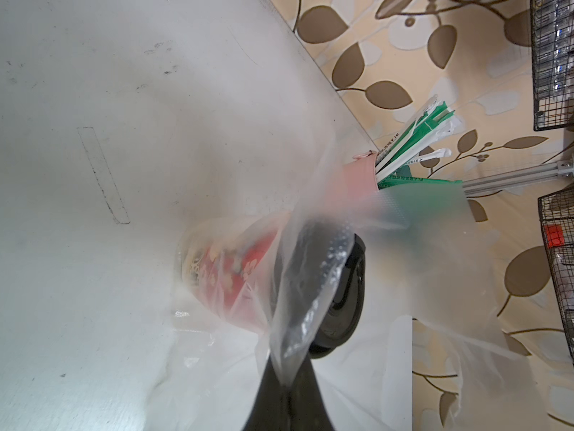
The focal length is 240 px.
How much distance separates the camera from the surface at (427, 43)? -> 47 cm, roughly.
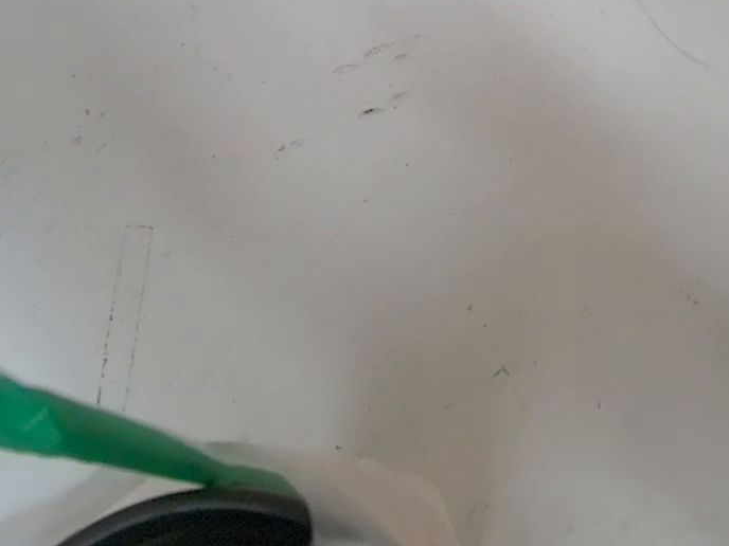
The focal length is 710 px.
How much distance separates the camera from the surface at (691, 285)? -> 29 cm, roughly.
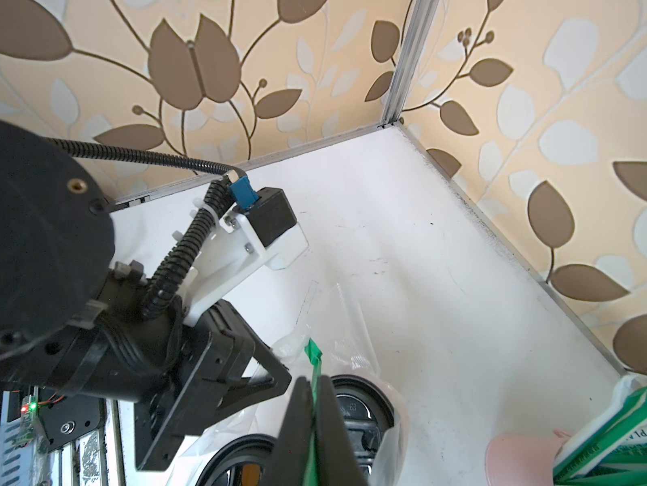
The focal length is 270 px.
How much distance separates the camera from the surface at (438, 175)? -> 65 cm, roughly.
